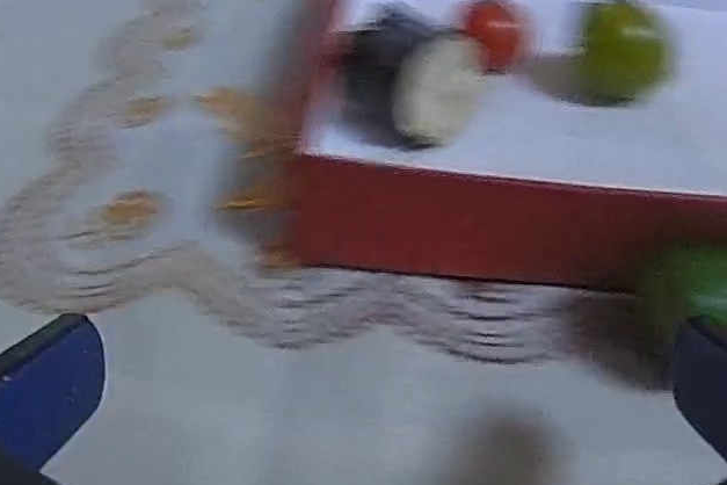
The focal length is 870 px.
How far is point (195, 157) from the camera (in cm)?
25.4
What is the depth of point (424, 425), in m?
0.178
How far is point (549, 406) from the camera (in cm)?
18.4
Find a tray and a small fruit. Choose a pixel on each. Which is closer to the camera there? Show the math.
Tray: pixel (551, 187), depth ≈ 19.8 cm
Small fruit: pixel (622, 56), depth ≈ 27.8 cm
Compare the depths: 19.8 < 27.8
Closer to the camera: tray
